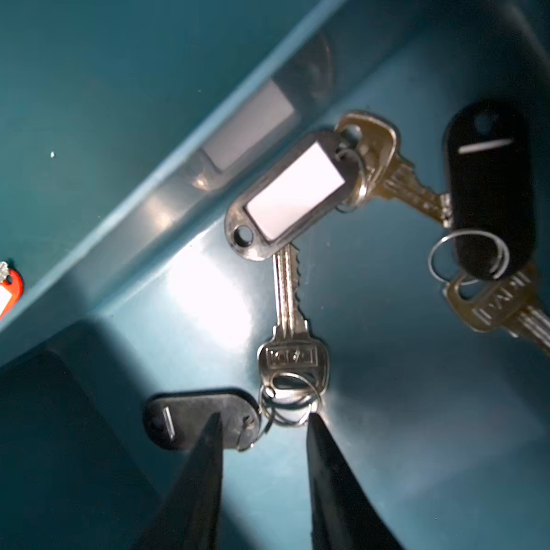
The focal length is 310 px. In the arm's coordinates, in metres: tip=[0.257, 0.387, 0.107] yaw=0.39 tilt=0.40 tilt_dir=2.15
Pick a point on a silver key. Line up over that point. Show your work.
Silver key: pixel (292, 358)
Where the gripper would land: (262, 407)
Error right in the picture ≈ 0.011 m
Error up in the picture ≈ 0.018 m
Picture right, in the arm's axes = (cos(yaw), sin(yaw)) = (cos(0.39), sin(0.39)) = (0.925, 0.380)
Picture up, in the arm's axes = (-sin(yaw), cos(yaw)) = (-0.380, 0.925)
Move = error right × picture right + error up × picture up = 0.011 × (0.925, 0.380) + 0.018 × (-0.380, 0.925) = (0.003, 0.021) m
Goal = tip + move = (0.257, 0.387) + (0.003, 0.021) = (0.260, 0.408) m
Distance to move = √(0.003² + 0.021²) = 0.021 m
Lined up already (within 0.02 m)? 0.021 ≥ 0.02, so no
